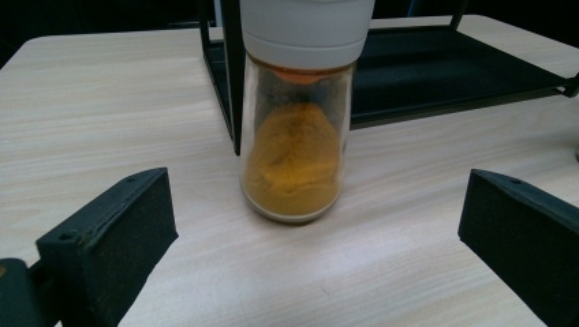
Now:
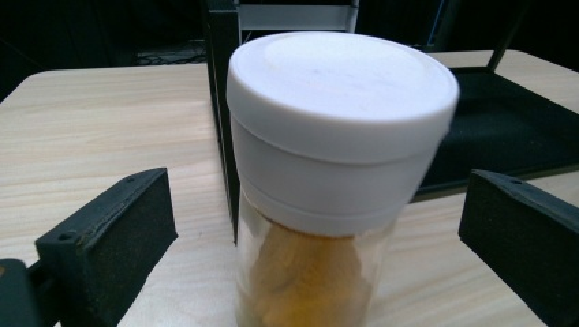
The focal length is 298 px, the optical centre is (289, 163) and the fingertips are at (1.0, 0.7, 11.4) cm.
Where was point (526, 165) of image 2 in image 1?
[474, 93]
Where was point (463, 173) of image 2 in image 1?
[421, 101]
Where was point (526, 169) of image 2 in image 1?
[474, 97]
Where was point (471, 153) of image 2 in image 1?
[430, 88]
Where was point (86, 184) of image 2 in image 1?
[103, 119]
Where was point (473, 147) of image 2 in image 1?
[432, 84]
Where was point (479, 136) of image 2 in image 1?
[439, 77]
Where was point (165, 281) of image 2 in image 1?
[182, 179]
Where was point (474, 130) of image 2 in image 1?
[435, 71]
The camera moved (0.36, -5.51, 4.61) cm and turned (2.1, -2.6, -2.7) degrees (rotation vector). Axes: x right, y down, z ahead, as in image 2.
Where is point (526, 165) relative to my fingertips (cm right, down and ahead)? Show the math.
Match in image 1: (474, 93)
Lens distortion: small
Corrected for the turn = (474, 93) rotated by (-2.1, 2.6, 2.7) degrees = (495, 112)
Shift in y = 112 - 165 = -53 px
Pixels from centre = 112 - 163 = -51 px
Depth = (focal length × move down - pixels from centre × move ahead) / shift = (298 × (-5.51) - (-51) × 4.61) / (-53) = (-1641.98 - (-235.11)) / (-53) = -1406.87 / (-53) = 26.5 cm
Right of the camera ≈ 21.4 cm
Down from the camera ≈ 0.1 cm
From the fingertips = (right, down, depth) - fingertips = (21.4, 0.1, 26.5) - (1.0, 0.7, 11.4) = (20.4, -0.6, 15.1) cm
Between the fingers? no
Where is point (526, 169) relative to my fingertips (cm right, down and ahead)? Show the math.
Match in image 1: (474, 97)
Lens distortion: small
Corrected for the turn = (474, 97) rotated by (-2.1, 2.6, 2.7) degrees = (495, 116)
Shift in y = 116 - 169 = -53 px
Pixels from centre = 116 - 163 = -47 px
Depth = (focal length × move down - pixels from centre × move ahead) / shift = (298 × (-5.51) - (-47) × 4.61) / (-53) = (-1641.98 - (-216.67)) / (-53) = -1425.31 / (-53) = 26.9 cm
Right of the camera ≈ 21.7 cm
Down from the camera ≈ 0.5 cm
From the fingertips = (right, down, depth) - fingertips = (21.7, 0.5, 26.9) - (1.0, 0.7, 11.4) = (20.7, -0.2, 15.5) cm
Between the fingers? no
